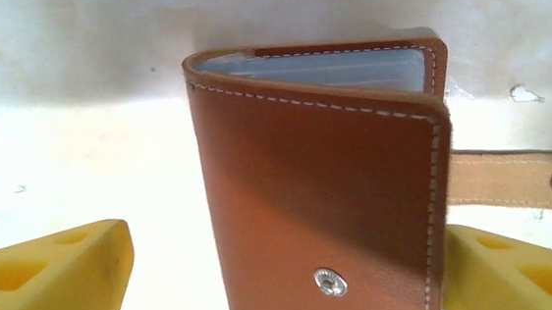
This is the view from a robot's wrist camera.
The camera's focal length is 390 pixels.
**Question:** In the end effector frame, what up/down move lines me up with the grey-blue pockets at pixel (315, 70) (m)? Leave out the unit. Positive means up.
**Answer:** +0.030

**Question:** what depth is the grey-blue pockets at pixel (315, 70) at
Give it in m. Leave out the unit.
**Answer:** 0.114

**Question:** distance left right from fingers to the grey-blue pockets at pixel (315, 70) (m)? Leave out the unit. Positive means left.
**Answer:** -0.010

